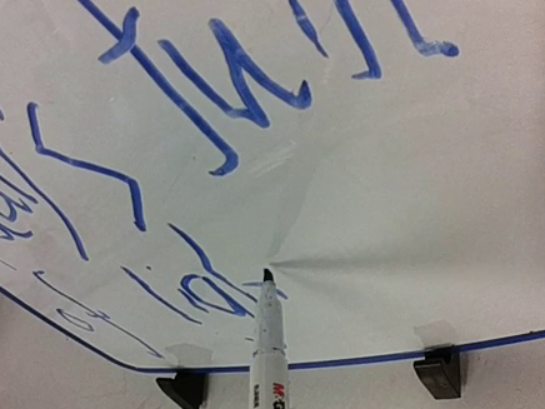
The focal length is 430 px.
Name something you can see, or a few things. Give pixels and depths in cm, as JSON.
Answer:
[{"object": "white marker", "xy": [269, 380], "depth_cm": 10.5}, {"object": "board", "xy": [483, 180], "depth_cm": 10.0}]

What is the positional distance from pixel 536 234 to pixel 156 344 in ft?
0.637

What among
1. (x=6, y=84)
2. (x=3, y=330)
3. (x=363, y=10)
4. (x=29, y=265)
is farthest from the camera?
(x=3, y=330)

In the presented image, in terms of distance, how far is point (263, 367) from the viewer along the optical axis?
0.109m

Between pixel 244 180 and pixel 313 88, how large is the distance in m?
0.035

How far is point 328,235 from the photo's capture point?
127 millimetres

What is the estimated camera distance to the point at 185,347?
0.216 meters

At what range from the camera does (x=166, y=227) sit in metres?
0.137

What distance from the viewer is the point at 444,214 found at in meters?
0.112

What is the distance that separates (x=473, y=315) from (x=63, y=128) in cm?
15.3

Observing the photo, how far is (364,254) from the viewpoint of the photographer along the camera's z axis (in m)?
0.131

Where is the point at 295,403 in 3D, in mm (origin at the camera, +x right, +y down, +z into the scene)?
(13, 109, 220)

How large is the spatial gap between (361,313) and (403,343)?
3.1 cm

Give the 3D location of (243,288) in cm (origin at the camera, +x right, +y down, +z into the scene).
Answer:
(-1.1, 3.1, 15.8)

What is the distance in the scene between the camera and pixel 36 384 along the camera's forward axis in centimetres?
37.3

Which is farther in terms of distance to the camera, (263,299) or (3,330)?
(3,330)

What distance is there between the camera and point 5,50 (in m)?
0.091

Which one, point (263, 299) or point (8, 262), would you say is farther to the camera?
point (8, 262)
